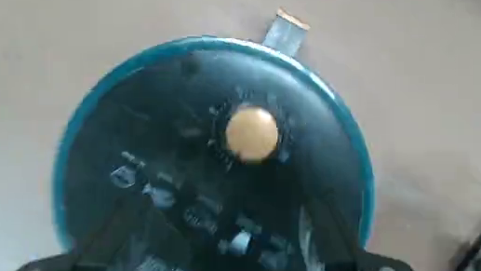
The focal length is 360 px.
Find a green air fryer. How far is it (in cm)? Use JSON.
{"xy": [234, 132], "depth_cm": 20.8}
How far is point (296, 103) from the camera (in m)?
0.226
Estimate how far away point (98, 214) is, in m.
0.232
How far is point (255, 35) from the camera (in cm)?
47.8
